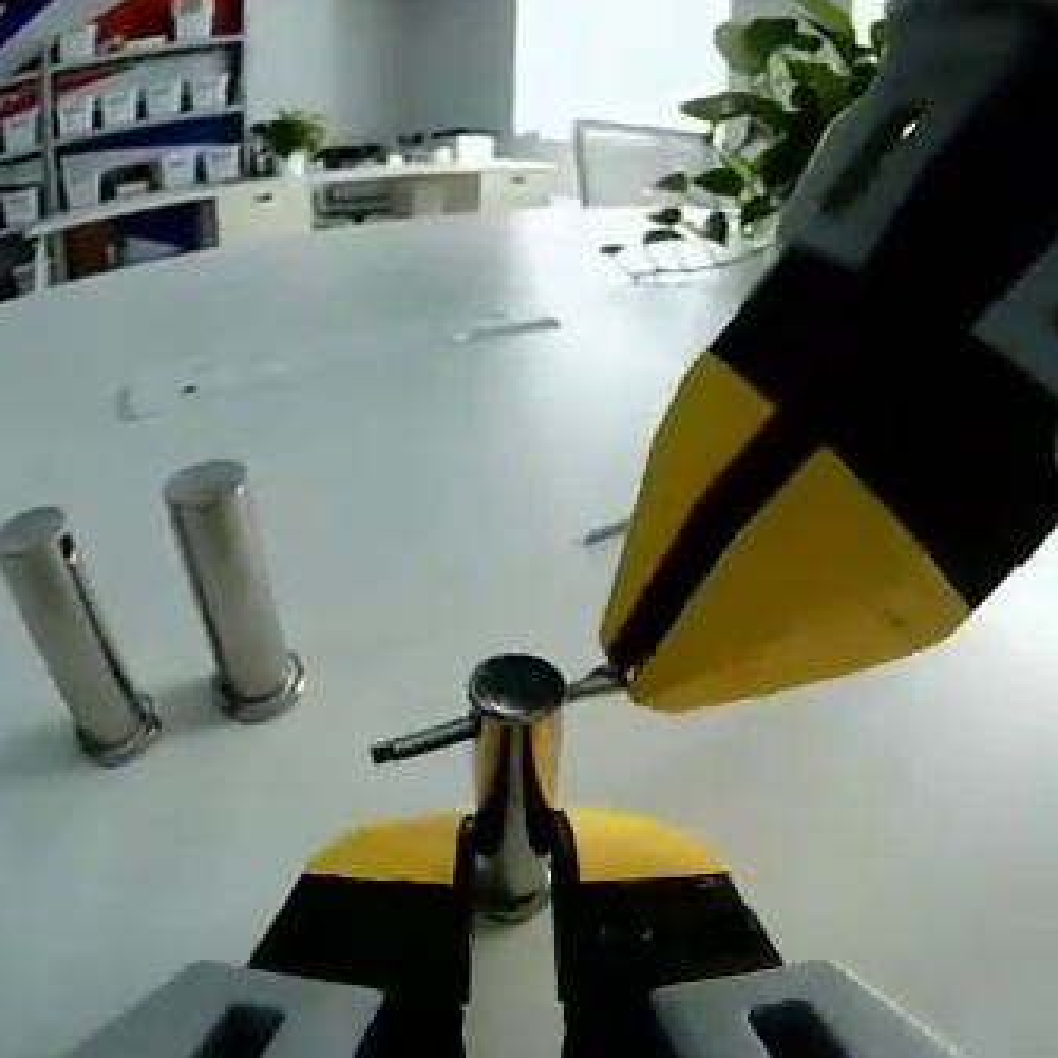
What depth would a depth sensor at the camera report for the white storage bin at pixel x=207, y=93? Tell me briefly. From the lens, the white storage bin at pixel x=207, y=93 is about 3880 millimeters away.
